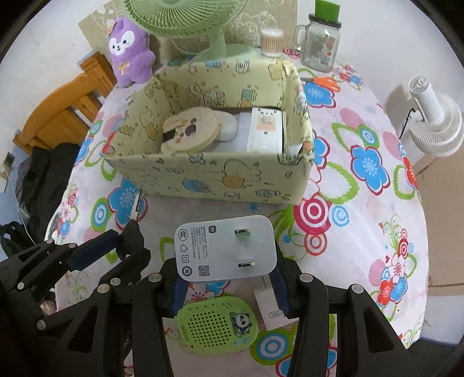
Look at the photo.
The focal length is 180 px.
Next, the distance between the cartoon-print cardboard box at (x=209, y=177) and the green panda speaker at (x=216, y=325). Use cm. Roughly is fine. approximately 16 cm
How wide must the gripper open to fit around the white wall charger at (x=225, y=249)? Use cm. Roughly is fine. approximately 3 cm
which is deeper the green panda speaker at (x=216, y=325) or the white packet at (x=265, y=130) the white packet
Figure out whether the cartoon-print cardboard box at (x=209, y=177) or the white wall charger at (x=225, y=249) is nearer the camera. the white wall charger
